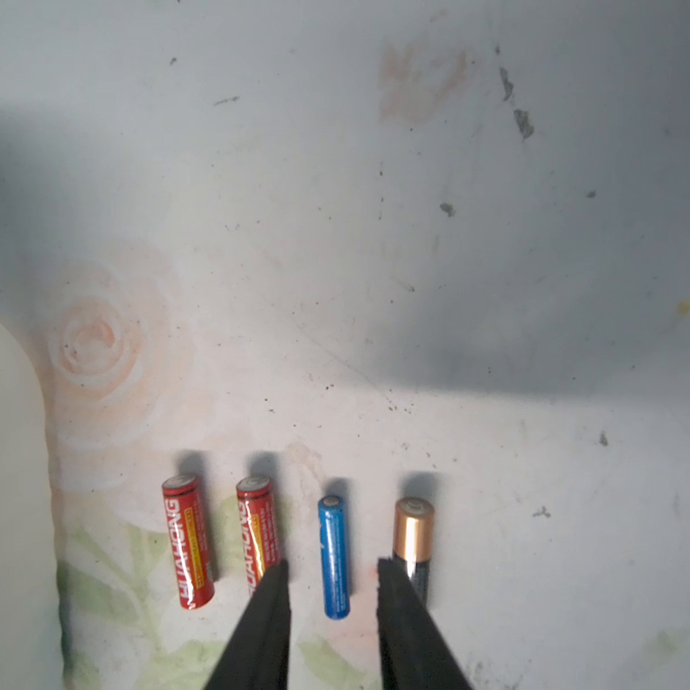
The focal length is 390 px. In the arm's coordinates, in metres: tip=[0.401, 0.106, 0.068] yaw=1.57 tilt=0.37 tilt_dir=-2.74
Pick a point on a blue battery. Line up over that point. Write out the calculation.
Blue battery: at (332, 509)
Going straight down, the gripper lands at: (343, 473)
Error right in the picture: about -0.003 m
Error up in the picture: about -0.010 m
Picture right, in the arm's axes = (cos(yaw), sin(yaw)) = (cos(1.57), sin(1.57)) = (0.001, 1.000)
Picture up, in the arm's axes = (-sin(yaw), cos(yaw)) = (-1.000, 0.001)
Move = error right * picture right + error up * picture up = -0.003 * (0.001, 1.000) + (-0.010) * (-1.000, 0.001) = (0.010, -0.003) m
Goal = tip + move = (0.401, 0.106) + (0.010, -0.003) = (0.411, 0.103) m
Length of the move = sqrt(0.010^2 + (-0.003)^2) = 0.010 m
Already lined up (within 0.02 m)? 0.010 < 0.02, so yes
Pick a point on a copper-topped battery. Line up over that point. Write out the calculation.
Copper-topped battery: at (412, 547)
Going straight down, the gripper lands at: (343, 473)
Error right in the picture: about 0.026 m
Error up in the picture: about -0.019 m
Picture right, in the arm's axes = (cos(yaw), sin(yaw)) = (cos(1.57), sin(1.57)) = (0.001, 1.000)
Picture up, in the arm's axes = (-sin(yaw), cos(yaw)) = (-1.000, 0.001)
Move = error right * picture right + error up * picture up = 0.026 * (0.001, 1.000) + (-0.019) * (-1.000, 0.001) = (0.019, 0.026) m
Goal = tip + move = (0.401, 0.106) + (0.019, 0.026) = (0.420, 0.132) m
Length of the move = sqrt(0.019^2 + 0.026^2) = 0.032 m
Already lined up (within 0.02 m)? 0.032 >= 0.02, so no
